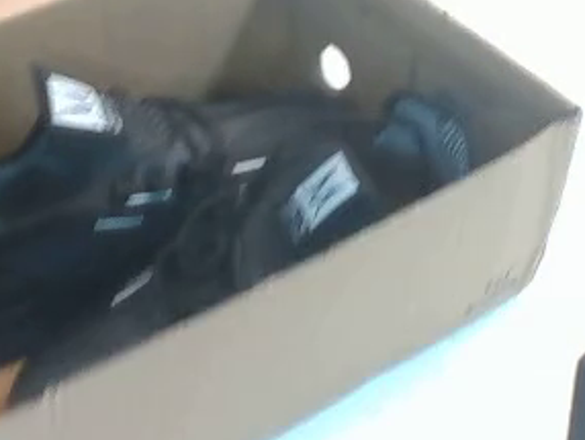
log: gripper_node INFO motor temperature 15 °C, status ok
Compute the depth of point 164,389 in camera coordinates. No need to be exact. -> About 48 cm.
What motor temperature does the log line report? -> 15 °C
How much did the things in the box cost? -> The photo doesn't show a price, so I can't tell.
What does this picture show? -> A blurry view of an open cardboard box holding dark items that look like shoes, on a pale surface.
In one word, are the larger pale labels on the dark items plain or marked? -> Marked
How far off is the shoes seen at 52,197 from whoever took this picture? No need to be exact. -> About 57 cm.
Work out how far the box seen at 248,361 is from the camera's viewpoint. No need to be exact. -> About 51 cm.
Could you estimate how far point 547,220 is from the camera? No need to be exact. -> About 61 cm.
